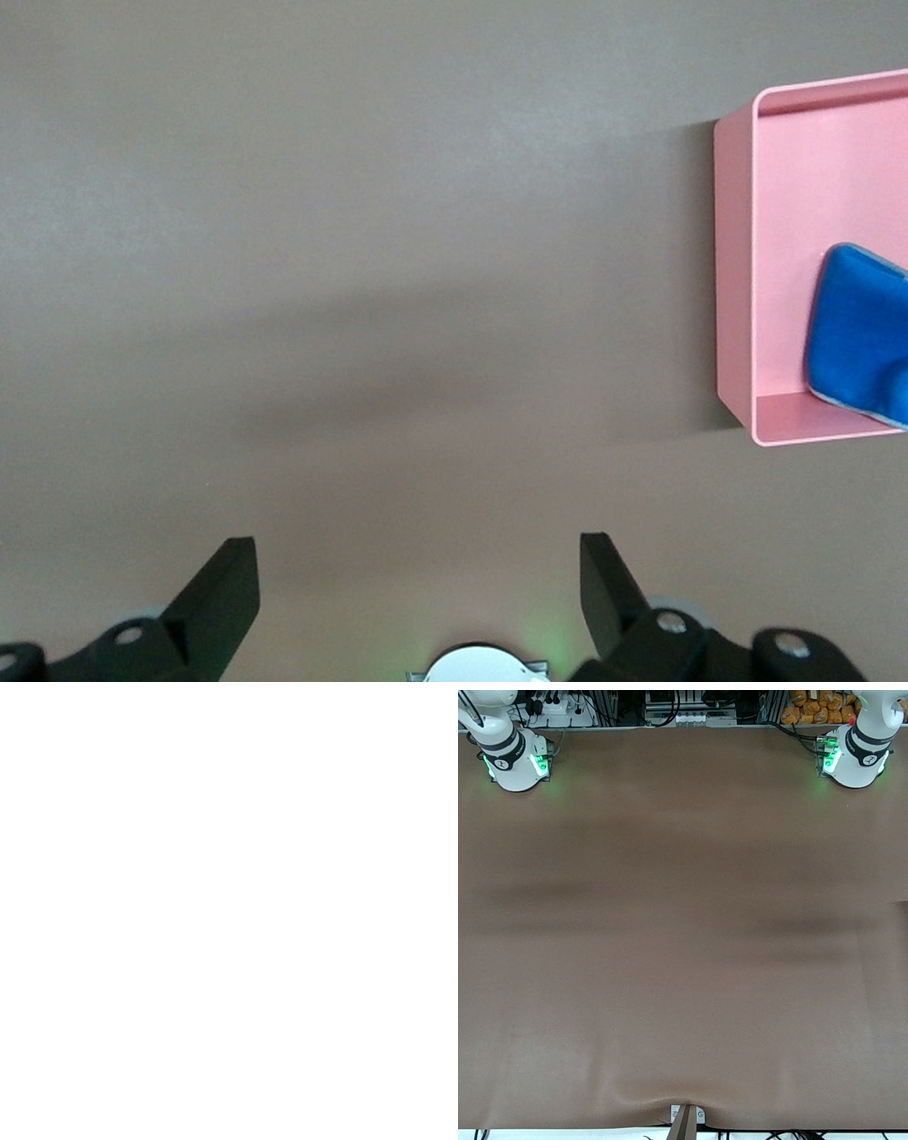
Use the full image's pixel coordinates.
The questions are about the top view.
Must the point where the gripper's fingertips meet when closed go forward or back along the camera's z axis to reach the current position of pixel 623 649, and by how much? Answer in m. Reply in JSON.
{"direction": "back", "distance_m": 0.065}

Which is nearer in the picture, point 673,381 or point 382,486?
point 673,381

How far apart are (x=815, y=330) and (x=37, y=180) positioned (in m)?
0.85

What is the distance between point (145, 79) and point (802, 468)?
83.8cm

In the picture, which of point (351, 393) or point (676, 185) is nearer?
point (676, 185)

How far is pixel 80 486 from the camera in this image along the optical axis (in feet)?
2.22

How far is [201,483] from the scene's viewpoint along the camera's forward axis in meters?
0.67

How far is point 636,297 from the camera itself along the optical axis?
1.949ft

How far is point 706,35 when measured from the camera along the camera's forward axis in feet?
1.73

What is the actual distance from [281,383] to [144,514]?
26.1cm

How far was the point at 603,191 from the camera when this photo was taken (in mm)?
567

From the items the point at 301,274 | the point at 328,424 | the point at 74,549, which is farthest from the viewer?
the point at 74,549

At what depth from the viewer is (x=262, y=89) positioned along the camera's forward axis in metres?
0.55

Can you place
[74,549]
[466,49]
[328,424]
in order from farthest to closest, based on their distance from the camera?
[74,549] > [328,424] > [466,49]

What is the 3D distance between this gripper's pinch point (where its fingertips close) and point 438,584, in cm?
58.4

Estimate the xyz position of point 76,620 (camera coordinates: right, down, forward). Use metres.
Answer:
(-0.510, 0.370, 0.728)

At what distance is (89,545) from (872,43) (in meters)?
1.04

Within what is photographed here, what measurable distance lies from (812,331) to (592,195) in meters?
0.28

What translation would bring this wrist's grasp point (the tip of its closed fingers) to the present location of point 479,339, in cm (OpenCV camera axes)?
(3.6, -6.5, 44.7)

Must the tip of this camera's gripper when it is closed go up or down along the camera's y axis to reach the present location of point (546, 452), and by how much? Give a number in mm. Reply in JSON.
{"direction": "down", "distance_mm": 68}

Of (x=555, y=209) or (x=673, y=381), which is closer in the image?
(x=555, y=209)

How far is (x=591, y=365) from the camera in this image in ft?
2.02

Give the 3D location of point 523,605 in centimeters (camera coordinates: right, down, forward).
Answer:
(8.4, 33.5, 69.8)

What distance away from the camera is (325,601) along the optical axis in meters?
0.71

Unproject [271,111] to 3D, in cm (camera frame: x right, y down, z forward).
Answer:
(-19.0, -23.7, 55.9)

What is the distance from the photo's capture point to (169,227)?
1.944ft

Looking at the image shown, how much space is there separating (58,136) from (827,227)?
0.81 meters
